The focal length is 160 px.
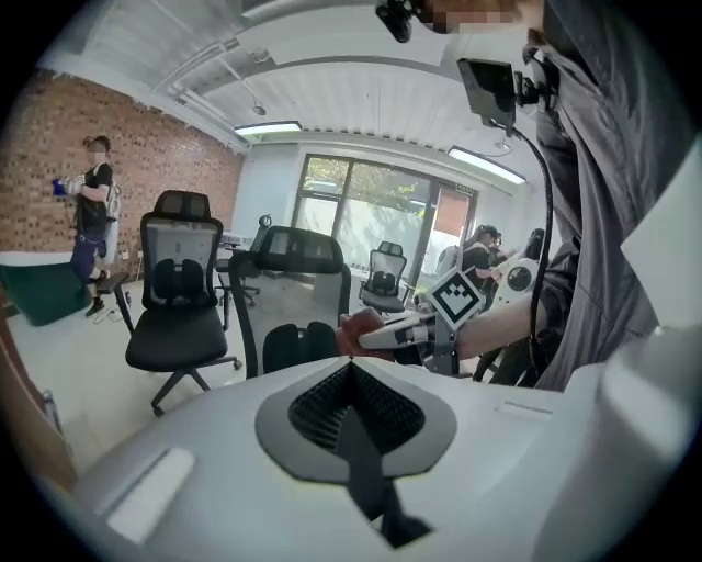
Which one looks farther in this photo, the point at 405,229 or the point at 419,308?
the point at 405,229

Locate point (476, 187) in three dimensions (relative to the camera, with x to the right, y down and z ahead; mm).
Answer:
(2446, -1751, 2513)

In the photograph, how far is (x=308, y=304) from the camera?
0.652 metres

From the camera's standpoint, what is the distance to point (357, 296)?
8.139 ft

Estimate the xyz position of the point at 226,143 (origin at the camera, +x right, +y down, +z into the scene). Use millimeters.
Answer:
(-2421, -2632, 2242)

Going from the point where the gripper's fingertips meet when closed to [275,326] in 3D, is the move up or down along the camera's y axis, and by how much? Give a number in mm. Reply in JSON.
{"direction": "down", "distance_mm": 123}

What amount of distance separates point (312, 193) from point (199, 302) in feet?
9.877

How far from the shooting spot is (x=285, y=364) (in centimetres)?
53.4

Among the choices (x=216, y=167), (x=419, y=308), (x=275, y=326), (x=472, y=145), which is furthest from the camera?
(x=216, y=167)

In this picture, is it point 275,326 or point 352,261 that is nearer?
point 275,326

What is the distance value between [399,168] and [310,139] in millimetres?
1808

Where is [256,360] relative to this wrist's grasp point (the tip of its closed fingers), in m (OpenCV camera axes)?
(-0.322, 0.225, 0.366)

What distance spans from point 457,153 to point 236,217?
164.95 inches

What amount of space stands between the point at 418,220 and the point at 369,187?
1159 mm

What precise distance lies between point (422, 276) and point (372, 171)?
2297 mm

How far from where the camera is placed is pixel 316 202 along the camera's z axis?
3197 millimetres

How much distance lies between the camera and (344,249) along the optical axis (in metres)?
3.255

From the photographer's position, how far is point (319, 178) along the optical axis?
3.108 metres

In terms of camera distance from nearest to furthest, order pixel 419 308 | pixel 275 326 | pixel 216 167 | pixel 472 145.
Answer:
1. pixel 419 308
2. pixel 275 326
3. pixel 472 145
4. pixel 216 167

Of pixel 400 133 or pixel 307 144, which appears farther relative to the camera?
pixel 307 144

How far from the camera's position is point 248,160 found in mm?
2913

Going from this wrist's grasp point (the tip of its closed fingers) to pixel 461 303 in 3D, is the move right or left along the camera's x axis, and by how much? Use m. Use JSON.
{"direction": "right", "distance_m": 0.141}

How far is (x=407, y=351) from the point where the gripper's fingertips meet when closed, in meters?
0.167

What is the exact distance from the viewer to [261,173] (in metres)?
2.940

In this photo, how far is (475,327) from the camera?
0.203 meters

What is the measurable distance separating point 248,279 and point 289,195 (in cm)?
303.1

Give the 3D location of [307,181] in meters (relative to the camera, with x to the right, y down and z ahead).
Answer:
(-0.895, -2.018, 3.148)
